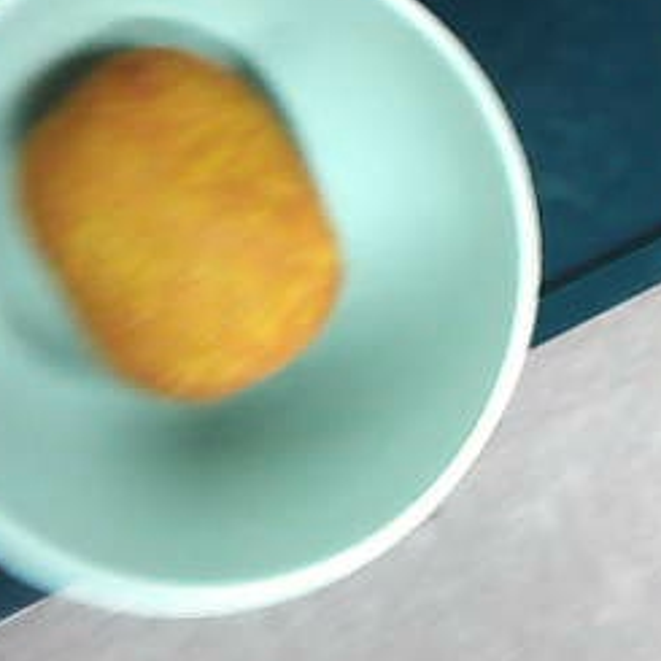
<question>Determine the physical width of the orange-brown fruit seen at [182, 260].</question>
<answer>5 cm</answer>
